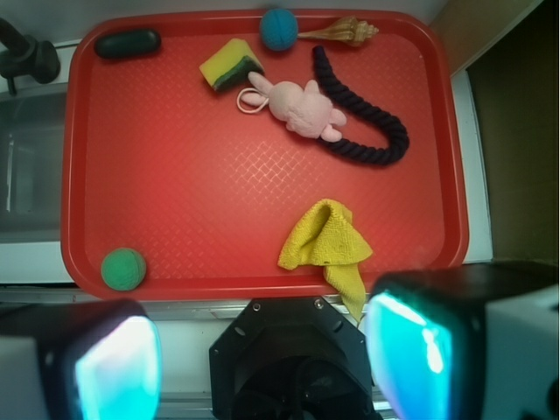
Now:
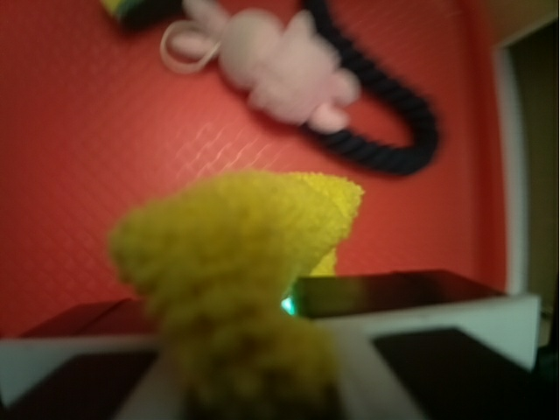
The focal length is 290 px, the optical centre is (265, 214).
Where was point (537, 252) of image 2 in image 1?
[496, 216]
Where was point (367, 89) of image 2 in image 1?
[357, 115]
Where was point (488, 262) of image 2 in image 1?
[450, 221]
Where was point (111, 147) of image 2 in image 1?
[212, 156]
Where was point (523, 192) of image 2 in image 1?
[482, 174]
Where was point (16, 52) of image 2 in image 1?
[155, 105]
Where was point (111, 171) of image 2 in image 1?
[212, 169]
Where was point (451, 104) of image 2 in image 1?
[418, 118]
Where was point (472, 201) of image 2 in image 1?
[437, 181]
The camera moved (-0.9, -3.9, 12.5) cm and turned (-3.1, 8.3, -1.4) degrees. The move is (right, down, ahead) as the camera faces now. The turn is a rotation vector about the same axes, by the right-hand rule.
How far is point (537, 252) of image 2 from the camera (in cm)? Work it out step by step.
Match in image 1: (496, 216)
Lens distortion: too large to triangulate
Depth ≈ 21.1 cm
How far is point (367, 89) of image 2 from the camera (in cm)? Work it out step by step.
Match in image 1: (357, 115)
Lens distortion: small
With the camera's turn undone = (357, 115) rotated by (3.1, -8.3, 1.4) degrees = (316, 103)
Shift in x = 316 - 367 = -51 px
Pixels from centre = 316 - 265 = 51 px
Depth = (focal length * move right - pixels from centre * move ahead) / shift = (290 * (-0.9) - 51 * 12.5) / (-51) = (-261 - 637.5) / (-51) = -898.5 / (-51) = 17.6 cm
